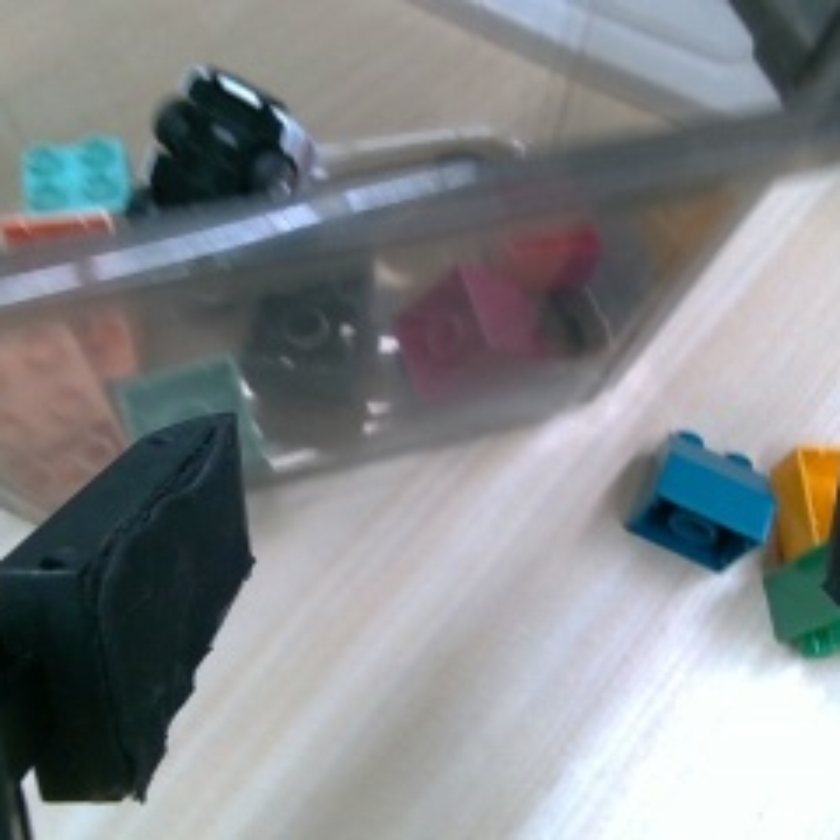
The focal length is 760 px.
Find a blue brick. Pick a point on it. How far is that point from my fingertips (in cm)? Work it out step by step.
Where the fingertips would meet: pixel (536, 470), depth ≈ 11.4 cm
Blue brick: pixel (705, 502), depth ≈ 20.5 cm
Ahead = object depth − fingertip depth = 20.5 − 11.4 = 9.1 cm
Right of the fingertips ≈ 5.3 cm
Down from the fingertips ≈ 1.5 cm
Distance = √(ahead² + right² + down²) = √(9.1² + 5.3² + 1.5²) = 10.6 cm
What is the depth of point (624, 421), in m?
0.249
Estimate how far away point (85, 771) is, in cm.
6.9
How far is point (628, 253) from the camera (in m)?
0.163
